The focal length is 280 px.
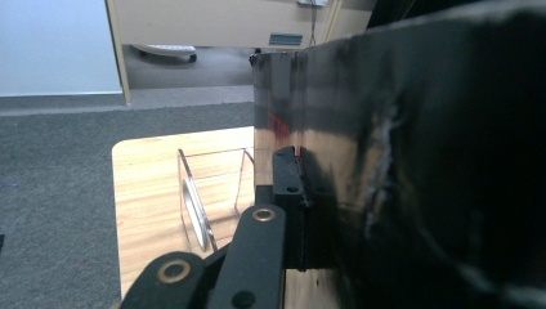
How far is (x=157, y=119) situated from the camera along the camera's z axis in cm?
147.9

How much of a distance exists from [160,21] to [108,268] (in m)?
1.113

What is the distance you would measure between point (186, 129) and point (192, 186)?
1.253 meters

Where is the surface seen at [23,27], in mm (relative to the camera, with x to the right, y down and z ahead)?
(-1031, -524, 1148)

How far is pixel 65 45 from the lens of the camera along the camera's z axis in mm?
1246

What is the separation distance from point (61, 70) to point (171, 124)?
1.800 feet

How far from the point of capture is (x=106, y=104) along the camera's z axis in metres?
1.474

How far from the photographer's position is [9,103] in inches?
51.37

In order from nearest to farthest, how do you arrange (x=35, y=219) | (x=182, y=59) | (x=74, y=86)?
(x=35, y=219), (x=74, y=86), (x=182, y=59)

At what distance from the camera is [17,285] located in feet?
2.693

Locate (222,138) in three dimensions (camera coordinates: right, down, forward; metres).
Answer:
(-0.099, -0.031, 0.543)

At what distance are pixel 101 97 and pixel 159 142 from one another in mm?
1225

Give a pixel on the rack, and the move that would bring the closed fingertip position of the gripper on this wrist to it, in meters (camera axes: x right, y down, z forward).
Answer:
(206, 193), offset (-0.115, 0.054, 0.326)

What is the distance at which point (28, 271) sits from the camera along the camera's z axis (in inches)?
33.54

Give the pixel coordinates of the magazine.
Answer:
(399, 160)

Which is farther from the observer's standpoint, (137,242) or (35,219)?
(35,219)

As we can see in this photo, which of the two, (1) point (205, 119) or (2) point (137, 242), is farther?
(1) point (205, 119)

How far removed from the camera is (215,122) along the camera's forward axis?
1546 mm

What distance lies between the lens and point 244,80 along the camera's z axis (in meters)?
1.960
